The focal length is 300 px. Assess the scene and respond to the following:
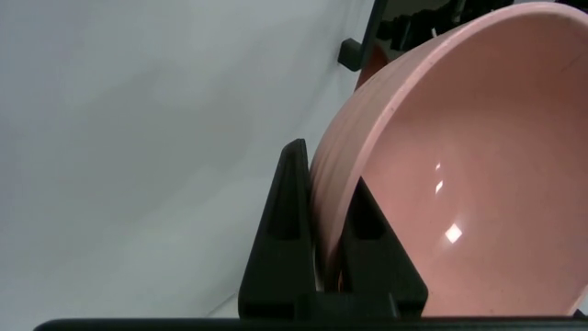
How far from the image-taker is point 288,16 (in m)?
0.20

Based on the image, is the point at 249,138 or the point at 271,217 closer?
the point at 271,217

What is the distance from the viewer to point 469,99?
0.449 ft

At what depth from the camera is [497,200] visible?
0.510ft

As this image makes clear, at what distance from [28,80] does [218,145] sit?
0.12 meters

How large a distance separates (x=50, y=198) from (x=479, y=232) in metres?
0.24

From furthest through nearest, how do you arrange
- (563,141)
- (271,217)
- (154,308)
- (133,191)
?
(154,308) → (133,191) → (563,141) → (271,217)

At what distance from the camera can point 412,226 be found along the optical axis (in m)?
0.16

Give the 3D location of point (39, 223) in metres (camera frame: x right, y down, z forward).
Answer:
(-0.153, 0.033, 0.179)

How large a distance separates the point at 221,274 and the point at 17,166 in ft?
1.09

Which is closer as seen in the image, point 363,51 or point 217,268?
point 363,51

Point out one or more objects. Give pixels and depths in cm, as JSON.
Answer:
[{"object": "pink bowl", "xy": [459, 175], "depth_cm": 16.0}]

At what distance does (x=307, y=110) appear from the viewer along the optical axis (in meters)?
0.29

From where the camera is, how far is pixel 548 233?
14.4 centimetres

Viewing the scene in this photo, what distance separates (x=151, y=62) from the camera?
6.18 inches

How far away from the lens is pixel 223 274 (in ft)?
1.47

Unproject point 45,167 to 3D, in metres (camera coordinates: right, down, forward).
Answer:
(-0.132, -0.001, 0.158)

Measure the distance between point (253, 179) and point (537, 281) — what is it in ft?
0.78
